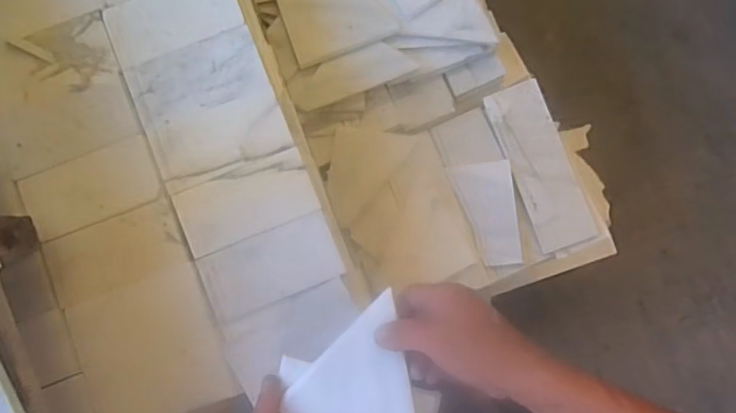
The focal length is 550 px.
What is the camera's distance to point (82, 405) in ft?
1.974

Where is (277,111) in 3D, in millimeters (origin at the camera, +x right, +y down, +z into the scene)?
(-101, -106, 617)

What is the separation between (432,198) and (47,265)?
1.518ft

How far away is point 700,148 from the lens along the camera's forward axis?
4.154 ft

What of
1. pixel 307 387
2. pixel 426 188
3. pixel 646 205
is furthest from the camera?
pixel 646 205

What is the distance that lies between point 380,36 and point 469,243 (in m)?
0.304

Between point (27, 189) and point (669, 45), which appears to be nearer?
point (27, 189)

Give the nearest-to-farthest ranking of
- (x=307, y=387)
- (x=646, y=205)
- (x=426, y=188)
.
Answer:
(x=307, y=387)
(x=426, y=188)
(x=646, y=205)

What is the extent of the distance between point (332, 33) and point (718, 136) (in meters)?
1.017

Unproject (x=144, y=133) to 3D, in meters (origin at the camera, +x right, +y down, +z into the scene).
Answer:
(-0.251, -0.082, 0.621)

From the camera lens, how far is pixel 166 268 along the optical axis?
0.617m

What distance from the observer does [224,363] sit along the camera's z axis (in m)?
0.615

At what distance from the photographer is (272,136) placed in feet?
2.015

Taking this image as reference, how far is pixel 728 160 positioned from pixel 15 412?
139.3cm

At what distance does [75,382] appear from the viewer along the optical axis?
60.2 cm

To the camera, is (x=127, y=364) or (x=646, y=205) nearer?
(x=127, y=364)

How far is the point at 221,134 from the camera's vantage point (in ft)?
2.020

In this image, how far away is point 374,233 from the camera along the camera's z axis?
2.535 feet

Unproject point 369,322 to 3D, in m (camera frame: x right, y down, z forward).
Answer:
(0.002, 0.095, 0.452)

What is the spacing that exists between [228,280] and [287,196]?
4.44 inches

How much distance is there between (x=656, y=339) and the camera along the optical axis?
1.304 meters

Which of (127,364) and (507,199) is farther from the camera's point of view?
(507,199)

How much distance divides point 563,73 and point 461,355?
1060mm
